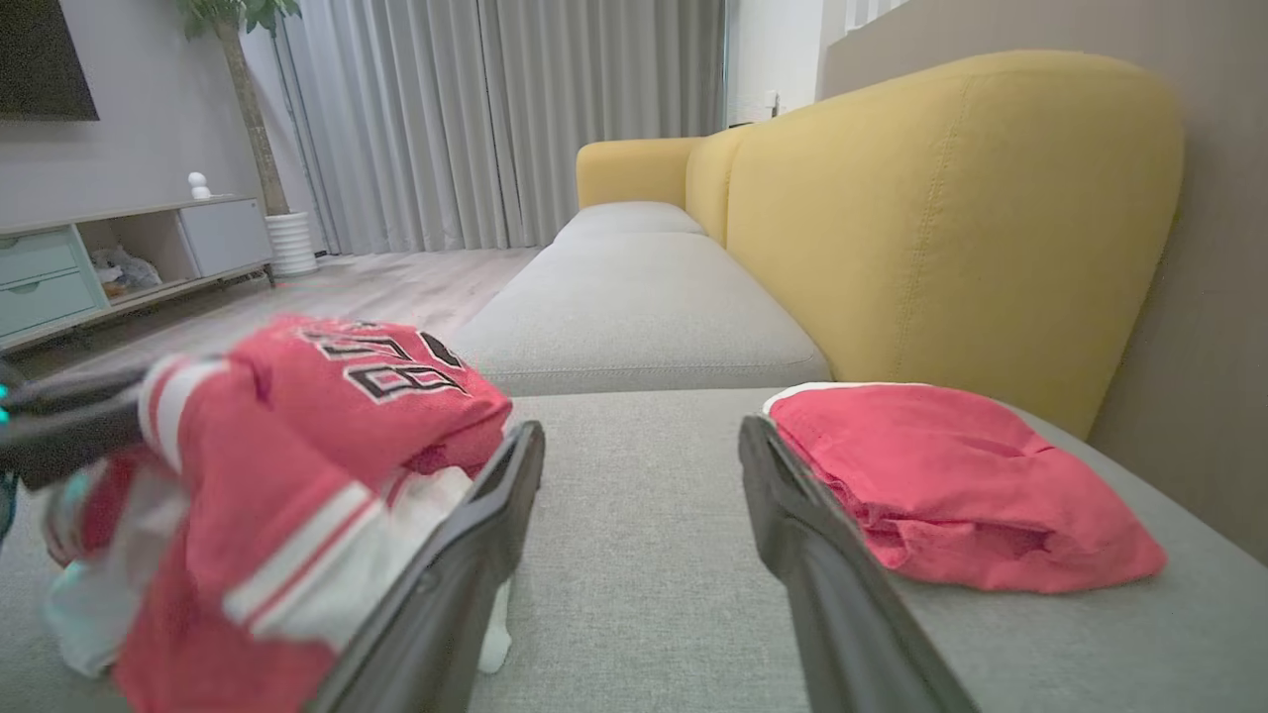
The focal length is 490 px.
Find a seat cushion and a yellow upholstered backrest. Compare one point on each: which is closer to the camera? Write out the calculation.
Seat cushion: pixel (631, 313), depth ≈ 72.2 cm
Yellow upholstered backrest: pixel (953, 199), depth ≈ 49.5 cm
Comparison: 49.5 < 72.2
Closer: yellow upholstered backrest
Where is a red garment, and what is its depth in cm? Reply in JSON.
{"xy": [988, 513], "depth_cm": 24.0}
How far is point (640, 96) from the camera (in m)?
3.253
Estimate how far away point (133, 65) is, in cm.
215.5
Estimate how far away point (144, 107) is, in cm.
222.6
